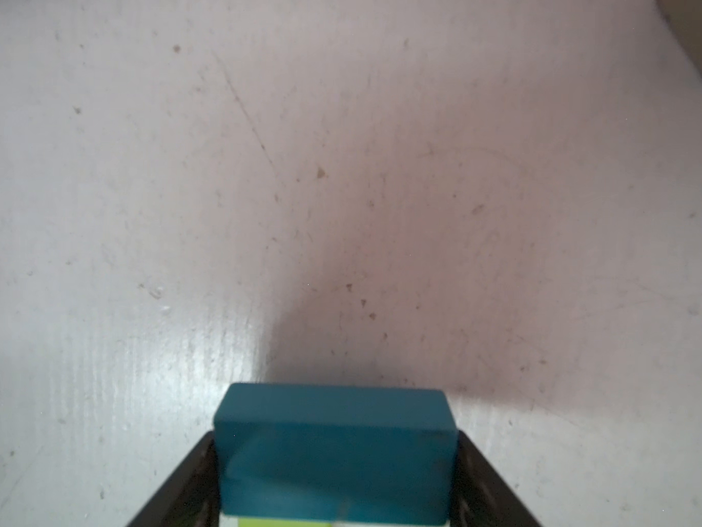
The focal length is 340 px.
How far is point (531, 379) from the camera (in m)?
0.110
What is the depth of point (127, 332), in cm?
11.0
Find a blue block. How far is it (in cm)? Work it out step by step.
Position in the image: (327, 453)
Opposite edges: (216, 449), (454, 458)
Apparent size = √((454 − 216)² + (458 − 449)²) = 238 px
Real size ≈ 5.8 cm
Distance = focal length × real size ÷ apparent size = 340 × 5.8 ÷ 238 = 8.3 cm
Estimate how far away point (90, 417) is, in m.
0.117
